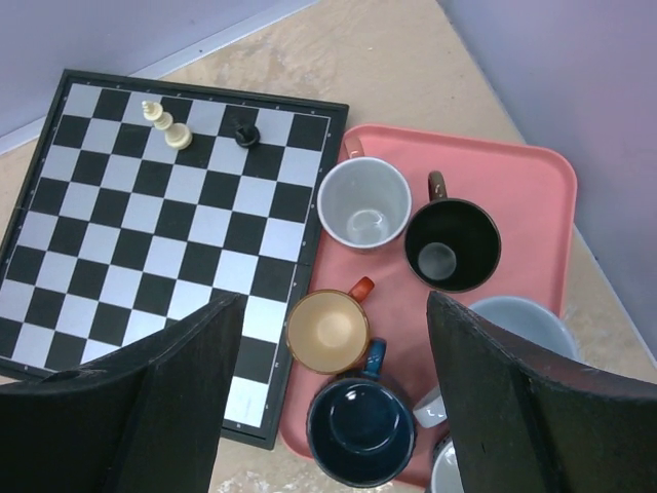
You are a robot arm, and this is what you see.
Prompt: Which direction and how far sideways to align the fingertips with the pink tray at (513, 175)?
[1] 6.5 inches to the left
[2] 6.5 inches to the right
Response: [2]

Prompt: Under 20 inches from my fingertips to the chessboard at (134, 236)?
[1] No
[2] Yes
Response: [2]

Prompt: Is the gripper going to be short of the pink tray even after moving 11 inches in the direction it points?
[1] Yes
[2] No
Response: [2]

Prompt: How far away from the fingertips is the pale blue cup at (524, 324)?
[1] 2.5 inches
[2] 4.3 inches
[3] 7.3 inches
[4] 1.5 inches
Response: [3]

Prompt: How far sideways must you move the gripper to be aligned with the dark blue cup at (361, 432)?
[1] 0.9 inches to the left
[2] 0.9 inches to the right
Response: [2]

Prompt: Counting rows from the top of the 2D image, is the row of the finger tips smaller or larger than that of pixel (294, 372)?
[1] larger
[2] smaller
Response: [2]

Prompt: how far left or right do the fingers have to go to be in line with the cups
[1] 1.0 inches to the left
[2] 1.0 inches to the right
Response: [2]

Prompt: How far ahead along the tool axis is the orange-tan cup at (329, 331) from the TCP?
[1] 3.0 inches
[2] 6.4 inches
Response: [1]

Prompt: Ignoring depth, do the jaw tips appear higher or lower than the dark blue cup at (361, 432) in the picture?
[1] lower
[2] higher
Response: [2]

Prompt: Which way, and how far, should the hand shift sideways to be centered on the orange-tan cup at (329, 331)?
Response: 0.2 inches to the left.

